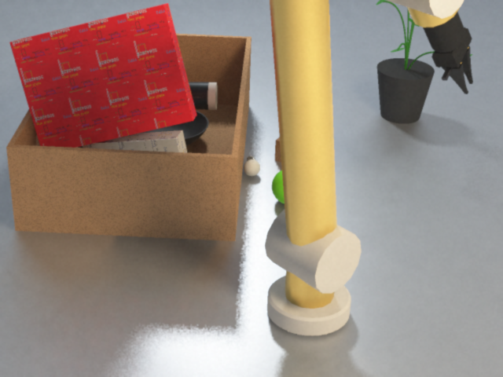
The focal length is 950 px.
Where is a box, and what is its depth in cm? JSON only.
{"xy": [104, 78], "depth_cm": 172.7}
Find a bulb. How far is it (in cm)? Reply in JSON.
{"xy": [251, 166], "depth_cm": 190.8}
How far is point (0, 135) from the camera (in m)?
2.056
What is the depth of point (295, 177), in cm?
135.6
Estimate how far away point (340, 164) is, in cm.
198.6
